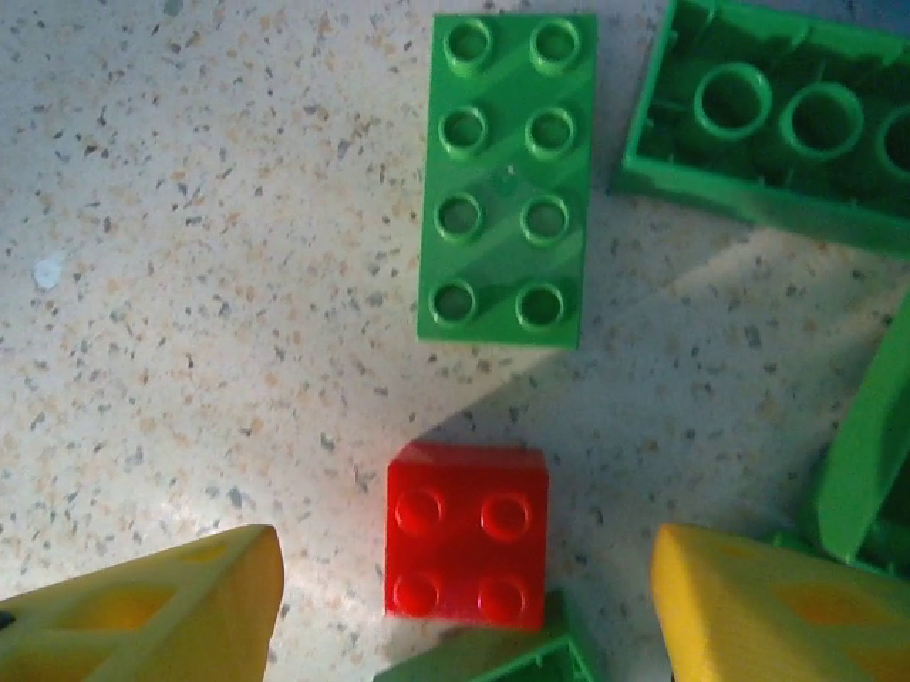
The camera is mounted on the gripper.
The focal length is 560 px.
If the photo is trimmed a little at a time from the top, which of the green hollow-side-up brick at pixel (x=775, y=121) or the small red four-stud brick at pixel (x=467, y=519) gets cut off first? The green hollow-side-up brick.
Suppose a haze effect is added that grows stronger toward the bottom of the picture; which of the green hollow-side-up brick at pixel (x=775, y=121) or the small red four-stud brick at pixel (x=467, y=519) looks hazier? The small red four-stud brick.
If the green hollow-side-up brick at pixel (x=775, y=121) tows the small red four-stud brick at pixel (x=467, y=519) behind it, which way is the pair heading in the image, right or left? Right.
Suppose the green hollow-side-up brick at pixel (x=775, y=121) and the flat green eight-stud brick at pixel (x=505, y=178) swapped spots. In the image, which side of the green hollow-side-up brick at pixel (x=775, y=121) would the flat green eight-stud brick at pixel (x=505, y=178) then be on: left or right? Right.
